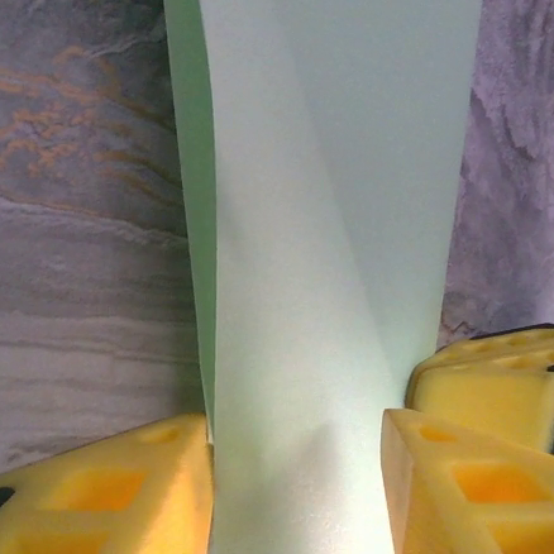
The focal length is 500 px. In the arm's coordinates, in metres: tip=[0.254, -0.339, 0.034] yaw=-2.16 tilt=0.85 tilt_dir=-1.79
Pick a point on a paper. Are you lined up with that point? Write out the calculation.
Paper: at (340, 48)
Spot straight below the gripper: (241, 410)
Gap right in the image: about 0.029 m
Gap up in the image: about 0.076 m
Image right, in the arm's axes = (cos(yaw), sin(yaw)) = (cos(-2.16), sin(-2.16)) = (-0.556, -0.831)
Image up, in the arm's axes = (-sin(yaw), cos(yaw)) = (0.831, -0.556)
Move = gap right * image right + gap up * image up = 0.029 * (-0.556, -0.831) + 0.076 * (0.831, -0.556) = (0.047, -0.066) m
Target = tip + move = (0.254, -0.339) + (0.047, -0.066) = (0.301, -0.405) m
Distance to move = sqrt(0.047^2 + (-0.066)^2) = 0.081 m
Lined up (within 0.02 m)? 0.081 >= 0.02, so no
